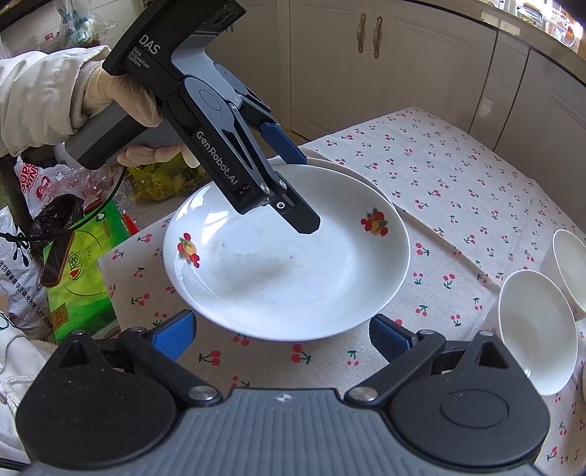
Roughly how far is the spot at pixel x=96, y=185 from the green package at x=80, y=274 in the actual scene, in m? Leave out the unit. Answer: 0.677
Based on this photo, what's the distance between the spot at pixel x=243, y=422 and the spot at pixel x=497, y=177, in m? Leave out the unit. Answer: 0.459
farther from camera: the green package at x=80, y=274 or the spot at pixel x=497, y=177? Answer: green package at x=80, y=274
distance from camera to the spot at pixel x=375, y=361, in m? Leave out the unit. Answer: 0.183
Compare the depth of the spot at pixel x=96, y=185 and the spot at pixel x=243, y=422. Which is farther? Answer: spot at pixel x=96, y=185
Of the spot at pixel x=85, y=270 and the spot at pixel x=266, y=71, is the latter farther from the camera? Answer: Yes
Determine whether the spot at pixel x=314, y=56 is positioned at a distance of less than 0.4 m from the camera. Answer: No
